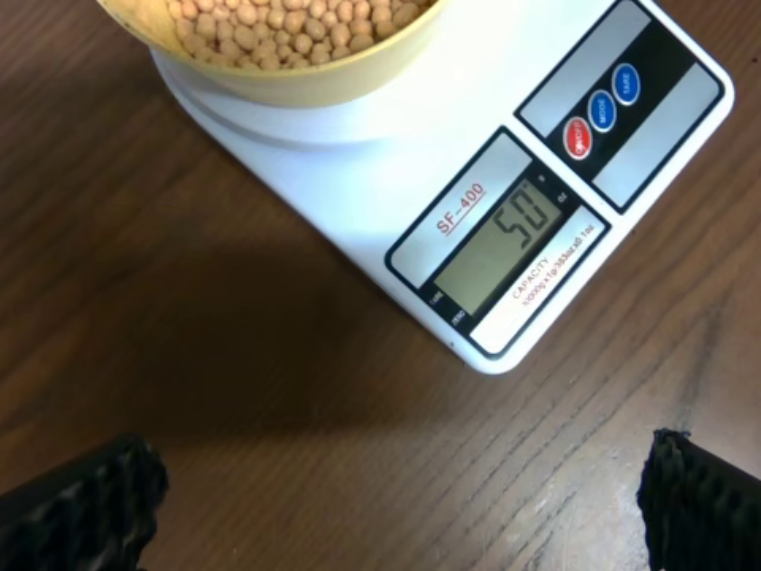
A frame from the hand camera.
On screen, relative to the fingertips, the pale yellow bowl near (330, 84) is higher.
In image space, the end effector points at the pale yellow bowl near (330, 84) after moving up.
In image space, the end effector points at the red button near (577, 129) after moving up.
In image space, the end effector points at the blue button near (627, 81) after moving up.
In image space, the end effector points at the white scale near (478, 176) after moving up.
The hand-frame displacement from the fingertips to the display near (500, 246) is 1 inch to the right, 0 inches up and 4 inches forward.
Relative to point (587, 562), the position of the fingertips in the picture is higher.
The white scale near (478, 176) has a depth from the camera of 7 inches.
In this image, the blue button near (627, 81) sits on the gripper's right.
